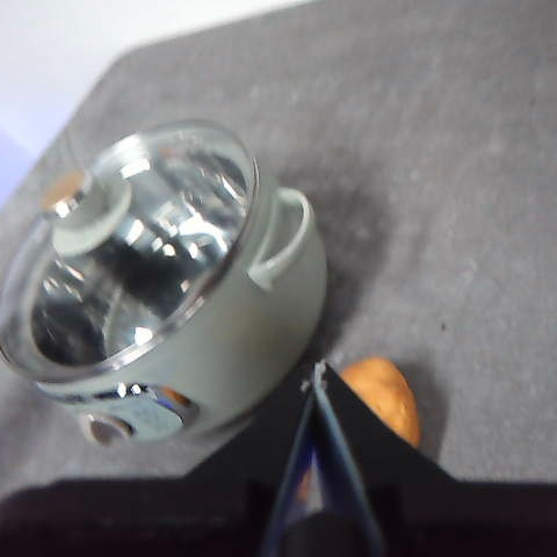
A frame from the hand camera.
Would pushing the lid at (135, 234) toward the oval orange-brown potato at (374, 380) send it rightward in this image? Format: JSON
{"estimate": "yes"}

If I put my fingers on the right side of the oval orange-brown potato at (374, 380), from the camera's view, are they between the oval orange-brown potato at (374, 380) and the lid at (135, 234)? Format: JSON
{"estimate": "no"}

